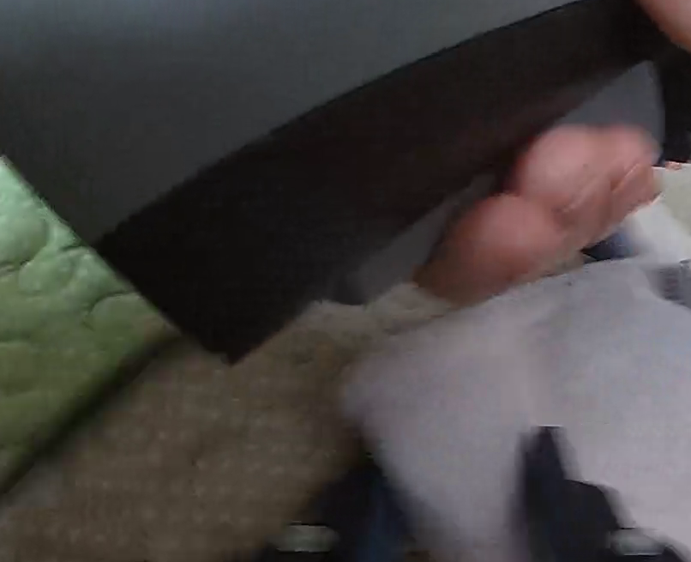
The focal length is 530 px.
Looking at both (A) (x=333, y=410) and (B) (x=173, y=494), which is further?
(A) (x=333, y=410)

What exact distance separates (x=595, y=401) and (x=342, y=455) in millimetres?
69

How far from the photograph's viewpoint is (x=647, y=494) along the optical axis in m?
0.107

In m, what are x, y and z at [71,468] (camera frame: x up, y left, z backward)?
(-0.035, 0.057, -0.091)

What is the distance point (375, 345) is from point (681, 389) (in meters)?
0.091

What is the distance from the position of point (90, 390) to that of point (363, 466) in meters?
0.061

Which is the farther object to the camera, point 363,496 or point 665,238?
point 665,238

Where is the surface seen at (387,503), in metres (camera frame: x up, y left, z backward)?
(-0.043, -0.007, -0.096)

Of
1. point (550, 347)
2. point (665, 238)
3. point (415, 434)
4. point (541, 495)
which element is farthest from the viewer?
point (665, 238)

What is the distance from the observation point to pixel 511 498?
98 mm

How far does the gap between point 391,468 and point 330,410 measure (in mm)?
22

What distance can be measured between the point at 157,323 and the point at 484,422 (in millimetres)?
78

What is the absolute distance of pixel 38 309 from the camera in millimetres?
109

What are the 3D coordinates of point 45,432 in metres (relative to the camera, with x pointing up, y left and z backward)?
(-0.029, 0.064, -0.093)

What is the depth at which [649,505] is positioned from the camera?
4.15 inches

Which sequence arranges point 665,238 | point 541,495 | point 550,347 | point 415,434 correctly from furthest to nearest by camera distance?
1. point 665,238
2. point 550,347
3. point 415,434
4. point 541,495

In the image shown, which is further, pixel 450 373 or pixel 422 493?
pixel 450 373

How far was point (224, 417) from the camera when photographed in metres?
0.109

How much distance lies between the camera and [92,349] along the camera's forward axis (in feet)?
0.354

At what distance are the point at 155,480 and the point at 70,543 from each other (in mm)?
23

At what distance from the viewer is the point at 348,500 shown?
9.1 centimetres

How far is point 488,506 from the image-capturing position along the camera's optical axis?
98mm

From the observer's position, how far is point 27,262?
0.115 m
